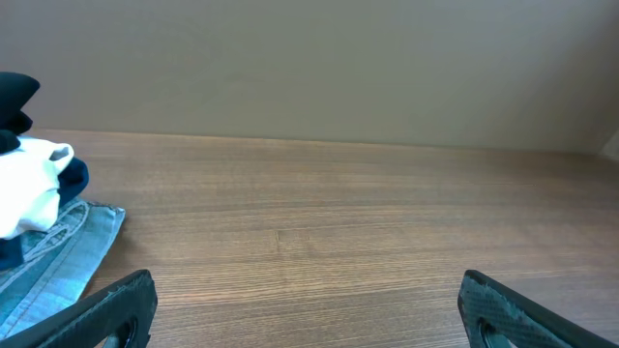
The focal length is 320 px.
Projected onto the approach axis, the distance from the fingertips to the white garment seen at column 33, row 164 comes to 0.137 meters.
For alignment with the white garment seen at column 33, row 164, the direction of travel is left.
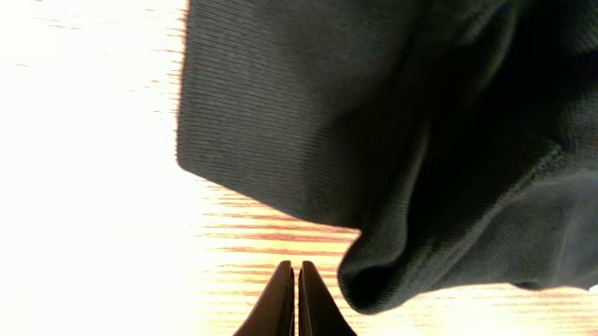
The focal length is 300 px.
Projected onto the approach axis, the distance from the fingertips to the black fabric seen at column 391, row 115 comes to 0.019 meters.
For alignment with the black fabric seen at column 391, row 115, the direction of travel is right.
